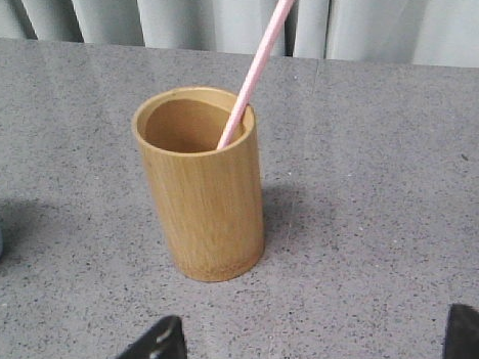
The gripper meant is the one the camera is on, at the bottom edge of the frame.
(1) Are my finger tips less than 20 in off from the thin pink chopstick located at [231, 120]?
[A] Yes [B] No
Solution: A
